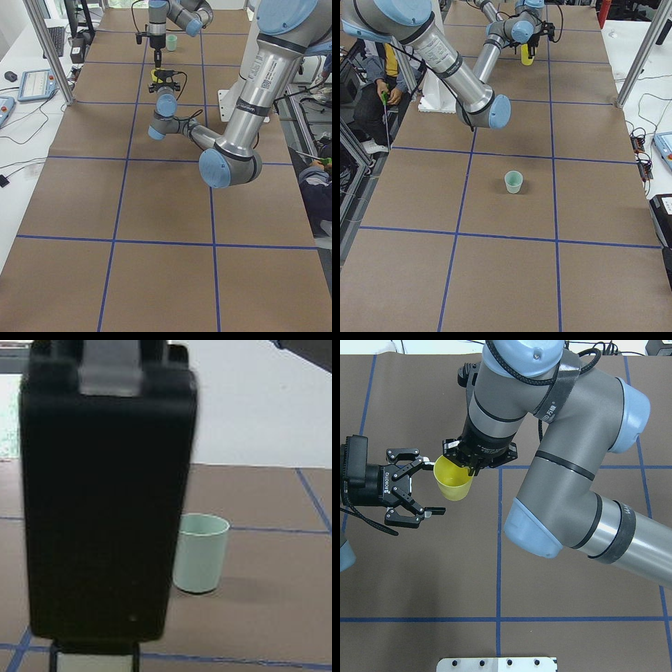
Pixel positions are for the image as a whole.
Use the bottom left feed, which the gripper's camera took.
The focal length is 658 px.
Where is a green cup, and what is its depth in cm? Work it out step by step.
Position in the image: (200, 553)
Endpoints: (193, 592), (207, 514)
Span in the image = sqrt((207 - 193)**2 + (592 - 514)**2) = 79 px
Physical span ~ 10.5 cm
Distance = focal length * physical span / span in the image = 658 * 10.5 / 79 = 87.5 cm
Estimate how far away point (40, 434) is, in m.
0.10
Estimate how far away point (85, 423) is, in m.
0.10
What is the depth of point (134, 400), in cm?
9.7
